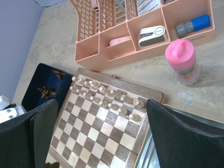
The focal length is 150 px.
1. am i right that the spot at pixel (84, 152) is further from camera than the blue tray near (32, 80)
no
2. From where the camera sits, does the spot at pixel (195, 13) lie nearer than the spot at pixel (77, 57)?
yes
3. How far away does the board near (134, 86) sit from the point where this was shot, in centimetres? Just the number.
37.3
4. Is the spot at pixel (113, 111) nearer the camera than the spot at pixel (65, 47) is?
yes
5. Please compute the straight-line distance between the blue tray near (32, 80) and the board near (134, 86). [centimetres] Just the number.
41.3
6. Depth estimate for the spot at pixel (126, 110), please. [centimetres] Just the number.
36.1
